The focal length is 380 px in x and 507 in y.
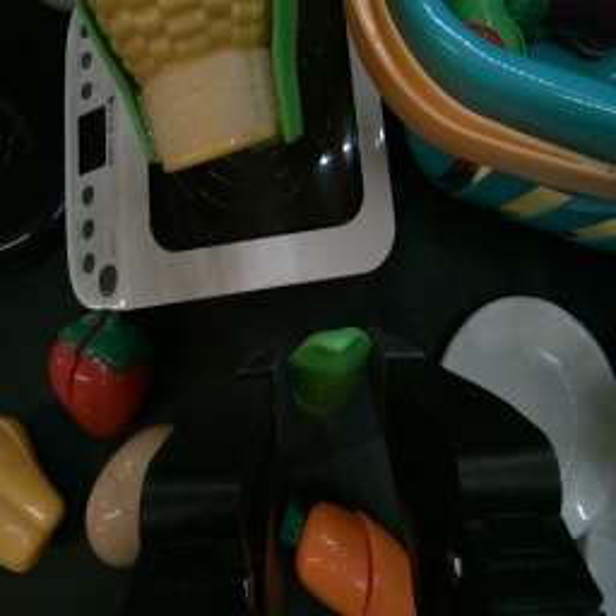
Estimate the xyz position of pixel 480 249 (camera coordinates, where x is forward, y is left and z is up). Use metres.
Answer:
(0.228, -0.105, 0.027)

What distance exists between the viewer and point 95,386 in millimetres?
190

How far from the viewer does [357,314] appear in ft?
0.745

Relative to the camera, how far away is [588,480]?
20.3 cm

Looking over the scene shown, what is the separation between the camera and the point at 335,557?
7.34 inches

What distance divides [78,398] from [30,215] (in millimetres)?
99

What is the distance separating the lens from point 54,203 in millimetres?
226

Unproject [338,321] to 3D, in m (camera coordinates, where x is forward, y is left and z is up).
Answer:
(0.226, -0.018, -0.005)

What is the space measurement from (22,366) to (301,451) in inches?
6.94

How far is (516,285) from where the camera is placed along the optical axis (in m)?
0.225

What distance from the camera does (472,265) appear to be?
0.227 m

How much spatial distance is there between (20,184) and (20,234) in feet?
0.081

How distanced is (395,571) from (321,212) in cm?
14.3

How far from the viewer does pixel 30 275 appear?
238 mm

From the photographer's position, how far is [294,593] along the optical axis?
207mm

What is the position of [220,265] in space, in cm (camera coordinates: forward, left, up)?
(20.3, 4.7, 1.7)

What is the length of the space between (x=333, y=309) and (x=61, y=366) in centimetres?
14.7

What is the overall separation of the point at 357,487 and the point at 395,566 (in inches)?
1.49
